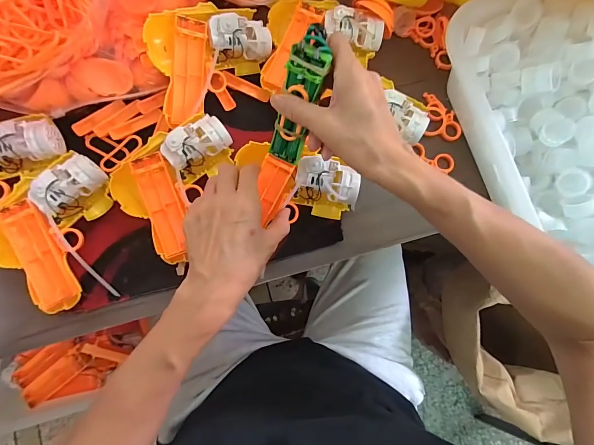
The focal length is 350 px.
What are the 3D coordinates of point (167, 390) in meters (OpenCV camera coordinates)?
(-0.108, 0.140, 0.288)

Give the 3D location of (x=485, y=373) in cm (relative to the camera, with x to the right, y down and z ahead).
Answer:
(27.6, 22.1, 50.5)

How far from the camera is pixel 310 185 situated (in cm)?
37.2

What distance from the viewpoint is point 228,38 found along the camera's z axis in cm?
38.4

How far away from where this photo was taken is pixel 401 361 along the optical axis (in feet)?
1.662

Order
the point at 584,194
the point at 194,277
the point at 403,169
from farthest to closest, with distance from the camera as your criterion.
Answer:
the point at 584,194 → the point at 194,277 → the point at 403,169

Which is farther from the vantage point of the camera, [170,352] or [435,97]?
[435,97]

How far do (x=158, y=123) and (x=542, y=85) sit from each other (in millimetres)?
417

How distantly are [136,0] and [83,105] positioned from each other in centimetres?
12.8

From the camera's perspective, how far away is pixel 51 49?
325 millimetres

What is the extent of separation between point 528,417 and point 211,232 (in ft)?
1.609

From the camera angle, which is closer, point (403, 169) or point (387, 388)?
point (403, 169)

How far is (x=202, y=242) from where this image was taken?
300 mm

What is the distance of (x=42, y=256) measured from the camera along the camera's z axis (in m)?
0.352

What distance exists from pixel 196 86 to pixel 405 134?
0.243 metres

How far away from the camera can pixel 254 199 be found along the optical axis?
1.028 ft

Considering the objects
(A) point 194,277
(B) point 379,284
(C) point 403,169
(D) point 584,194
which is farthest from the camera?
(B) point 379,284

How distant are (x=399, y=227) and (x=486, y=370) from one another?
28.8cm

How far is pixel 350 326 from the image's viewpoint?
522mm

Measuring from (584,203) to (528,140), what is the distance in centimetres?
8.8

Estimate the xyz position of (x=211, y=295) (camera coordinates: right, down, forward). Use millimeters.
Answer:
(-71, 61, 288)

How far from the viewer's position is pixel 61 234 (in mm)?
352

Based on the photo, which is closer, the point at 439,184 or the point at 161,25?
the point at 439,184
